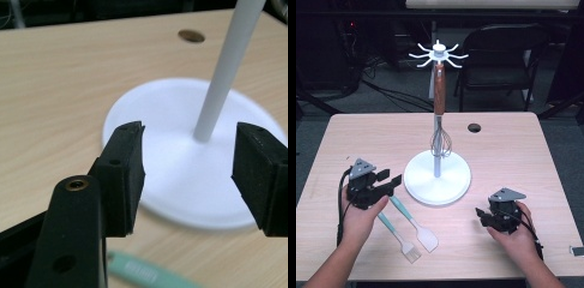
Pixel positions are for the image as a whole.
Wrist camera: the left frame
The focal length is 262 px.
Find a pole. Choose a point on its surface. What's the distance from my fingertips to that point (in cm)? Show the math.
Where the fingertips would meet: at (194, 161), depth ≈ 11.4 cm
Pole: at (222, 72), depth ≈ 22.1 cm
Forward = object depth − fingertip depth = 22.1 − 11.4 = 10.7 cm
Right of the fingertips ≈ 3.3 cm
Down from the fingertips ≈ -6.8 cm
Distance = √(forward² + right² + down²) = √(10.7² + 3.3² + (-6.8)²) = 13.1 cm
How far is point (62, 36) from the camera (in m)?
0.394
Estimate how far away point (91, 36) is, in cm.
40.7
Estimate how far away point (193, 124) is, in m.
0.297
